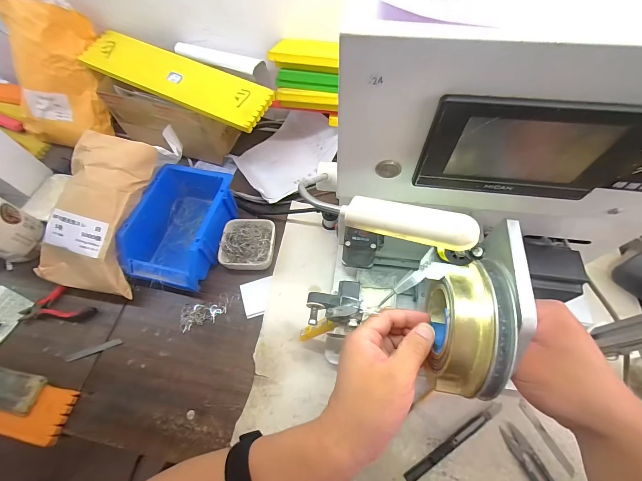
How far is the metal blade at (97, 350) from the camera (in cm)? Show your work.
Edges: (65, 360), (122, 340)
True span ≈ 8.6 cm
Span in the image = sqrt((122 - 65)^2 + (360 - 340)^2) = 60 px
Focal length ≈ 300 px
Depth = focal length * true span / span in the image = 300 * 8.6 / 60 = 43.0 cm
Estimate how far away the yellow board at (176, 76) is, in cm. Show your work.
Edges: (91, 44), (265, 113)
True span ≈ 30.4 cm
Span in the image = sqrt((265 - 91)^2 + (113 - 44)^2) = 187 px
Depth = focal length * true span / span in the image = 300 * 30.4 / 187 = 48.8 cm
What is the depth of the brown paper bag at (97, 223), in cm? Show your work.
Edges: (113, 135), (83, 289)
True span ≈ 22.5 cm
Span in the image = sqrt((113 - 83)^2 + (289 - 135)^2) = 157 px
Depth = focal length * true span / span in the image = 300 * 22.5 / 157 = 43.0 cm
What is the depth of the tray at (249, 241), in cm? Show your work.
Edges: (219, 245), (274, 245)
True span ≈ 8.8 cm
Span in the image = 274 - 219 = 55 px
Depth = focal length * true span / span in the image = 300 * 8.8 / 55 = 48.0 cm
